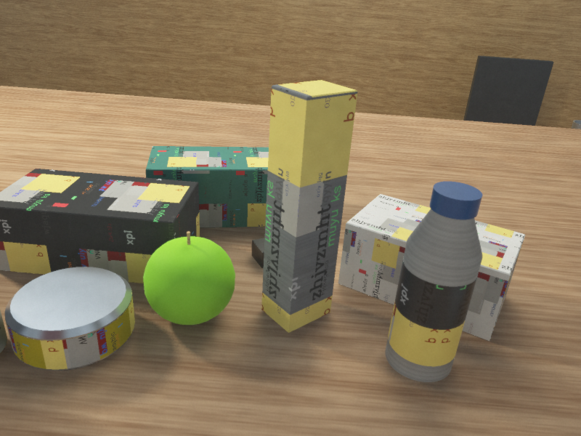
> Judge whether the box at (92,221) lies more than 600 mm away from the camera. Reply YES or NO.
NO.
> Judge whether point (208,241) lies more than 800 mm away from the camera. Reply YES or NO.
NO.
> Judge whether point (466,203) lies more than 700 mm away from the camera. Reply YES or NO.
NO.
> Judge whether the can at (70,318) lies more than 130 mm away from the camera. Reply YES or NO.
YES.
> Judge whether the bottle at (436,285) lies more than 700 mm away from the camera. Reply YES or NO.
NO.
